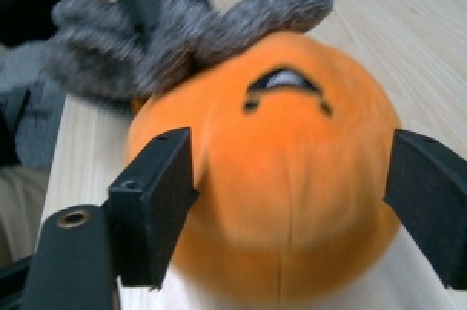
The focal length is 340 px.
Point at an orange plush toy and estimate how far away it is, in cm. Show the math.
Position in the image: (286, 111)
Edge pixels: (218, 64), (337, 287)
Size in the image = √((337 - 218)² + (287 - 64)²) = 253 px
True size ≈ 10.3 cm
Distance = focal length × true size / size in the image = 340 × 10.3 / 253 = 13.8 cm
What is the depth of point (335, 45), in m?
0.311
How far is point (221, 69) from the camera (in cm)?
14.4
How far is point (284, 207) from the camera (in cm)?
10.2
